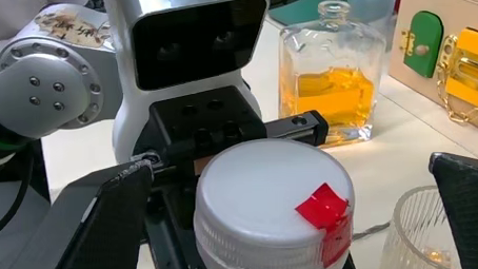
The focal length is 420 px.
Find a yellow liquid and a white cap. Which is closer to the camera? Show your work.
Yellow liquid: pixel (340, 93), depth ≈ 39.4 cm
White cap: pixel (260, 249), depth ≈ 8.5 cm
Compare the depths: 8.5 < 39.4
Answer: white cap
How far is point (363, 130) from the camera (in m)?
0.427
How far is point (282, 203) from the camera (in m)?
0.092
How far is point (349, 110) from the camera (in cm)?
40.7
